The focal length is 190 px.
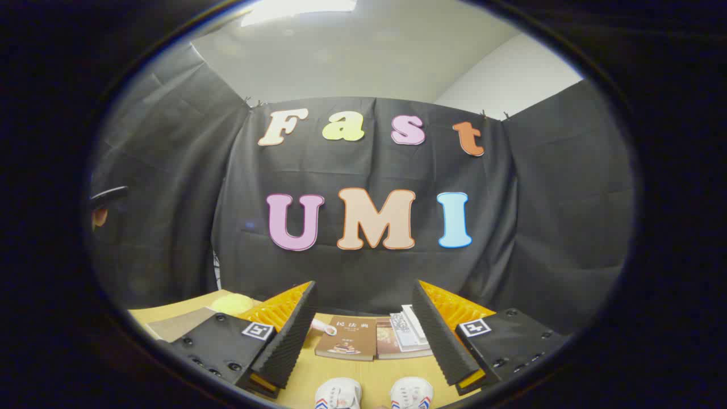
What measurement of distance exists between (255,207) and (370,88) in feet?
5.588

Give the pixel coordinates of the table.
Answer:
(318, 372)

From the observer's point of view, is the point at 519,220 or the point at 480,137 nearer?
the point at 519,220

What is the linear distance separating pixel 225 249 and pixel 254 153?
65.6cm

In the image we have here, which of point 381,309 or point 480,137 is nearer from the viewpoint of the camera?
point 381,309

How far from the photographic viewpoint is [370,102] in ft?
3.314

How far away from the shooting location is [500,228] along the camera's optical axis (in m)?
0.816

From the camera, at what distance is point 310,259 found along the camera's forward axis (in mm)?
837

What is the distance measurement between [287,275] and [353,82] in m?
1.944

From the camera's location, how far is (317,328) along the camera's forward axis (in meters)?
0.473

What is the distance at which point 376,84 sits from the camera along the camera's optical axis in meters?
1.481

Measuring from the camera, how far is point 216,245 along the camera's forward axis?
0.775 m

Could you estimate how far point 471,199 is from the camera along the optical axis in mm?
876

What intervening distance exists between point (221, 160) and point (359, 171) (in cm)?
82.5

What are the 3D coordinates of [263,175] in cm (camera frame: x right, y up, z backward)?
(-57.4, 23.1, -89.8)

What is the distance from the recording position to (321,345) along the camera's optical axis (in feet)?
1.287

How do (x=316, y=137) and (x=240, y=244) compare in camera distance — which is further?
(x=316, y=137)

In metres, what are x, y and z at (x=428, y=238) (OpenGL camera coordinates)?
(0.288, -0.148, -0.849)
